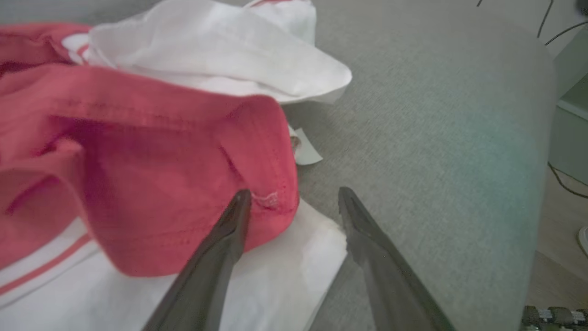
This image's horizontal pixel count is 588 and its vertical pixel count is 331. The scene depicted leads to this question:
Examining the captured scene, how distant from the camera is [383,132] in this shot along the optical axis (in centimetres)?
17.1

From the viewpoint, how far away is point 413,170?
0.511ft

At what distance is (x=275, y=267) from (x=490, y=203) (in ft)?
0.510

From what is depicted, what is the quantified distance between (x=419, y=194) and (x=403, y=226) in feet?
0.091

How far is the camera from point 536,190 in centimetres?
16.9

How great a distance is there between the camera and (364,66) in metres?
0.215

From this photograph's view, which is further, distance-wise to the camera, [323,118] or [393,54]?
[393,54]

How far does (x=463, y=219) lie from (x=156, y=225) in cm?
18.1

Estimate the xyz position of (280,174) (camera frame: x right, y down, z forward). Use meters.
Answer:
(-0.007, 0.000, 0.109)

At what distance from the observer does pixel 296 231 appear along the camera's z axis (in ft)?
0.401

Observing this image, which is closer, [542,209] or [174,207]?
[174,207]

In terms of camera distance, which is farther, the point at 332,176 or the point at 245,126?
the point at 332,176

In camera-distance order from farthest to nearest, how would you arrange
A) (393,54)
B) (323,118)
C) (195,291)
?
1. (393,54)
2. (323,118)
3. (195,291)

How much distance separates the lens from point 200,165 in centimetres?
11.7

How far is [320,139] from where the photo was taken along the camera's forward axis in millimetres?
158

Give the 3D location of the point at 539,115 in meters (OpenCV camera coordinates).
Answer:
(0.250, -0.061, 0.215)

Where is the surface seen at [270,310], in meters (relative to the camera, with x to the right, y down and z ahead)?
(-0.011, 0.062, 0.102)

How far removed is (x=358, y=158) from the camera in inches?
6.06

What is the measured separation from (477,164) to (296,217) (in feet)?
0.493

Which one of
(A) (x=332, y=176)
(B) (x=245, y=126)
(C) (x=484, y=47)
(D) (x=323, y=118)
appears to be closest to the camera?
(B) (x=245, y=126)

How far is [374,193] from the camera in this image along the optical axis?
0.142m

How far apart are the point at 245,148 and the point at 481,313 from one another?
157mm
